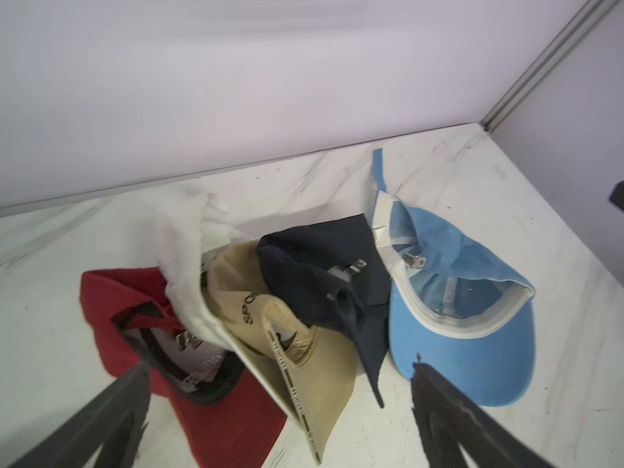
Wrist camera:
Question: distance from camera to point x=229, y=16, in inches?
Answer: 11.4 inches

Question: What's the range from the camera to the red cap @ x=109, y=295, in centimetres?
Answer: 21.3 centimetres

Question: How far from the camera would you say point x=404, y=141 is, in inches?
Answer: 23.4 inches

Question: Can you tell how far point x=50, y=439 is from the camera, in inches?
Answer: 2.2 inches

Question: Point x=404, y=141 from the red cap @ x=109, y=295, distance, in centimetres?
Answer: 58.5 centimetres

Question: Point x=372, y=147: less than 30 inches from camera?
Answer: yes

